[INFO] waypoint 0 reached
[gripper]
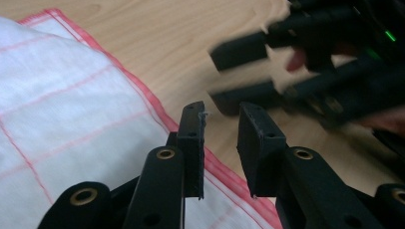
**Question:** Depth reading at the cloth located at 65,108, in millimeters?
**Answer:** about 143 millimetres

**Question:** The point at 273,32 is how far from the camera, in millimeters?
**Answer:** about 151 millimetres

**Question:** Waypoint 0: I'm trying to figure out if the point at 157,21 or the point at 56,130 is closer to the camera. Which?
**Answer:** the point at 56,130

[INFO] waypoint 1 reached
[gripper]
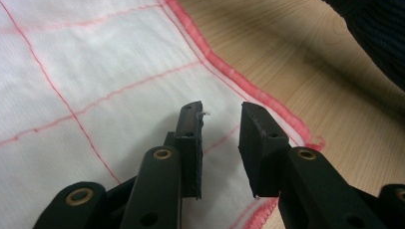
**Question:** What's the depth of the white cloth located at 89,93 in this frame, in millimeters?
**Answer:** about 112 millimetres

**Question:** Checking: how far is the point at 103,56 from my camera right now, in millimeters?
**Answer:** about 126 millimetres

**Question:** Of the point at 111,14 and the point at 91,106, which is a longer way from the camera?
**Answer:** the point at 111,14

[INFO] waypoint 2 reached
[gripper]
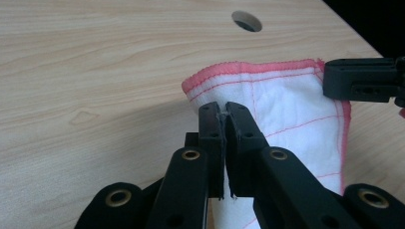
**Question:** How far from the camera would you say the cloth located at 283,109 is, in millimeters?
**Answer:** about 143 millimetres

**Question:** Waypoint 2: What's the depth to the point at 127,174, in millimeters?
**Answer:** about 158 millimetres

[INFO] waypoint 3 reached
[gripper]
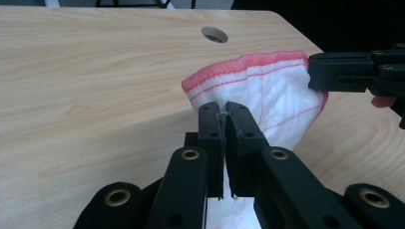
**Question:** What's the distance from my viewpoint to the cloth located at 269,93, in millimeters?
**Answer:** about 136 millimetres

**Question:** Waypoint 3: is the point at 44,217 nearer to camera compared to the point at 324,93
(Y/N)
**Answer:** Y

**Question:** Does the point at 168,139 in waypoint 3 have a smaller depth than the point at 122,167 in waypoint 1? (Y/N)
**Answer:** N

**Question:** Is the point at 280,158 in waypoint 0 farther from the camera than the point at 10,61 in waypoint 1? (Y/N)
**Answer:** N

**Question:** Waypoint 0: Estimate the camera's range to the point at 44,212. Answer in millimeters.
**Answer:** about 103 millimetres

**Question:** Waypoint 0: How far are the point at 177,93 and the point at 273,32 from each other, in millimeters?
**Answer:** about 93 millimetres

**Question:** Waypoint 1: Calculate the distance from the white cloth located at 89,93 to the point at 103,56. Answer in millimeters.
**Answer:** about 27 millimetres

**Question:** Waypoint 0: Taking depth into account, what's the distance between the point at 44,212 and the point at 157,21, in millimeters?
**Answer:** about 207 millimetres

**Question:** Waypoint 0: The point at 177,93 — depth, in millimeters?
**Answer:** about 194 millimetres

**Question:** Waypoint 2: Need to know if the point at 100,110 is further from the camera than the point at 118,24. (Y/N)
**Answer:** N

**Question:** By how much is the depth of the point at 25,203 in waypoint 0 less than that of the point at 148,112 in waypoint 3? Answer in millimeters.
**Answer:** 134 millimetres

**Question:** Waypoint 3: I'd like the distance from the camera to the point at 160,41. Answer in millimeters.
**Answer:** about 324 millimetres

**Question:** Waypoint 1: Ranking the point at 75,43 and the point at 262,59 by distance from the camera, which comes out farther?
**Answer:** the point at 262,59

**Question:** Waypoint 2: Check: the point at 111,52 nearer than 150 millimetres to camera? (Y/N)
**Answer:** N

